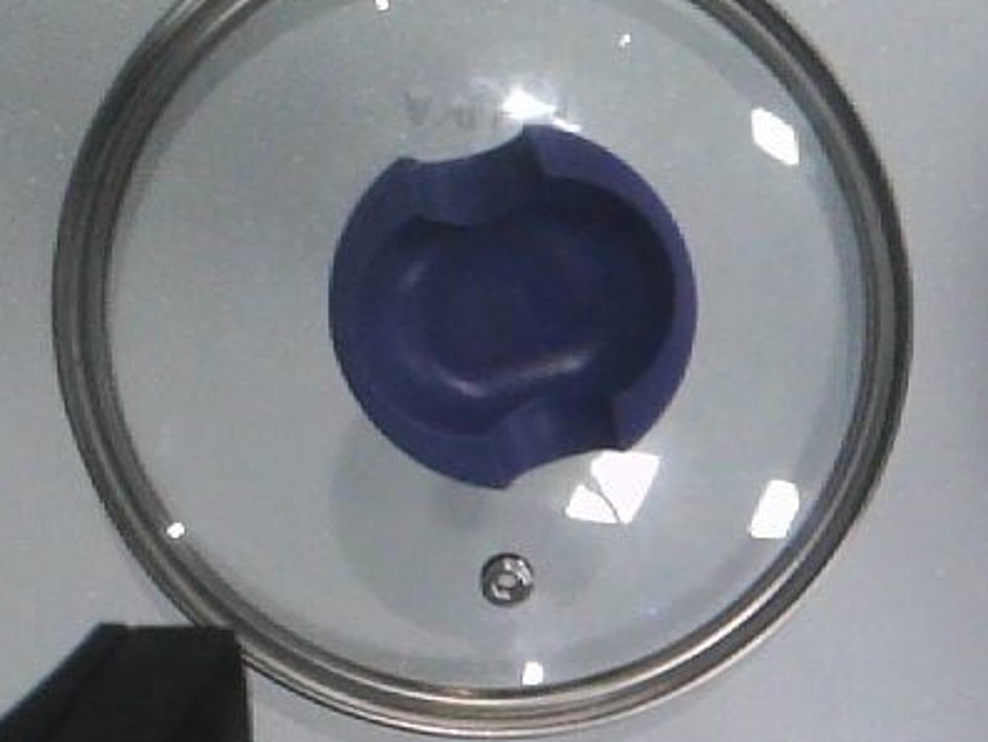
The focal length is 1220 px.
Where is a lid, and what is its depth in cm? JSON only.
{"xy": [486, 287], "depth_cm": 20.6}
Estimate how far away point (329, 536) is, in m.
0.255
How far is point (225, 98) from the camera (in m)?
0.248
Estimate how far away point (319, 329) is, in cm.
25.3
